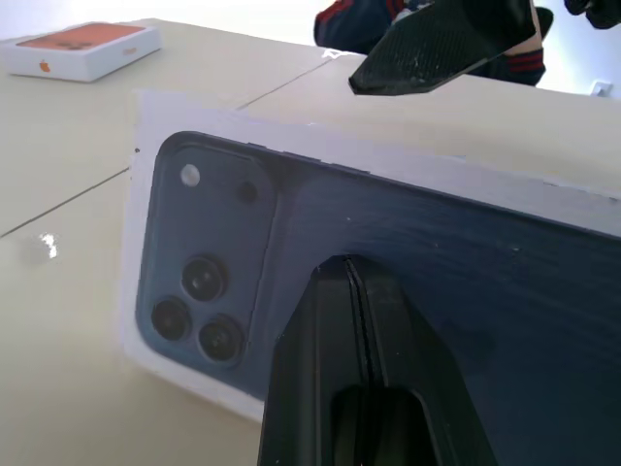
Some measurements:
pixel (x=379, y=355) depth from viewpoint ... 2.4 inches.
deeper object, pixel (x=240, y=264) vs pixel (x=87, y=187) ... Pixel (x=87, y=187).
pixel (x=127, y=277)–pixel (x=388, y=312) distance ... 3.7 inches.
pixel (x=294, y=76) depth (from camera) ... 19.0 inches.
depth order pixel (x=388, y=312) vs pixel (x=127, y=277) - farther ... Pixel (x=127, y=277).
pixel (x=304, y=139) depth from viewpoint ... 4.2 inches.
